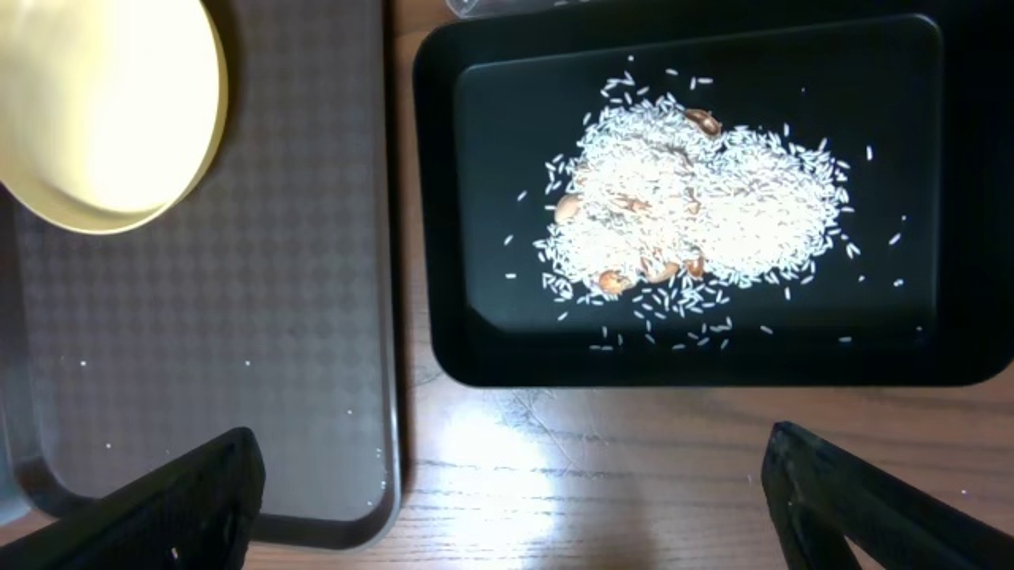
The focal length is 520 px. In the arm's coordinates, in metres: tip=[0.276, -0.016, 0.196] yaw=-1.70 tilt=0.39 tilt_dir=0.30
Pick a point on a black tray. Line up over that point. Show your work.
Black tray: pixel (875, 73)
Spot straight below the gripper: (564, 315)
Gap right in the picture ≈ 0.154 m
Gap up in the picture ≈ 0.127 m
Picture right, in the arm's axes = (cos(yaw), sin(yaw)) = (cos(-1.70), sin(-1.70)) = (-0.129, -0.992)
Picture up, in the arm's axes = (-sin(yaw), cos(yaw)) = (0.992, -0.129)
Move = gap right × picture right + gap up × picture up = 0.154 × (-0.129, -0.992) + 0.127 × (0.992, -0.129) = (0.106, -0.169) m
Goal = tip + move = (0.276, -0.016) + (0.106, -0.169) = (0.382, -0.185) m
Distance to move = √(0.106² + (-0.169)²) = 0.199 m
Lined up already (within 0.02 m)? 0.199 ≥ 0.02, so no
